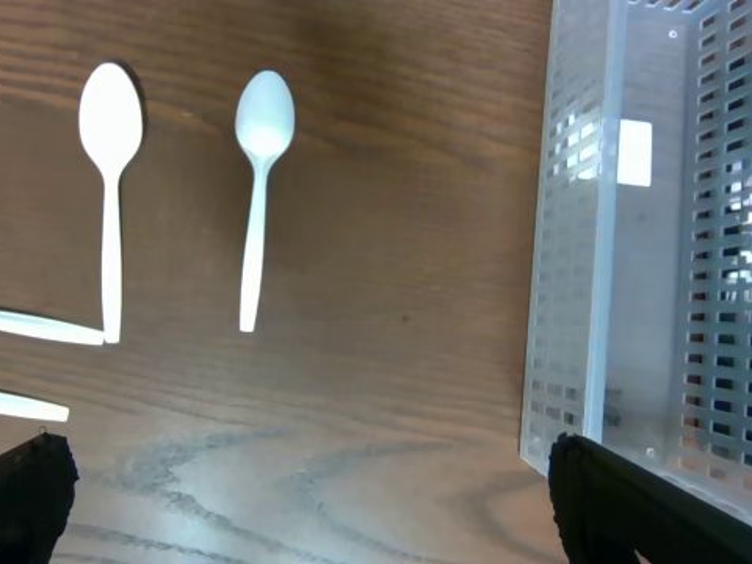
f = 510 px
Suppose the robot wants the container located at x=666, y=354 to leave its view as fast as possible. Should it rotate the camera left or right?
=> left
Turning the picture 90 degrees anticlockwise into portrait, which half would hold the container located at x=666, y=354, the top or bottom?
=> top
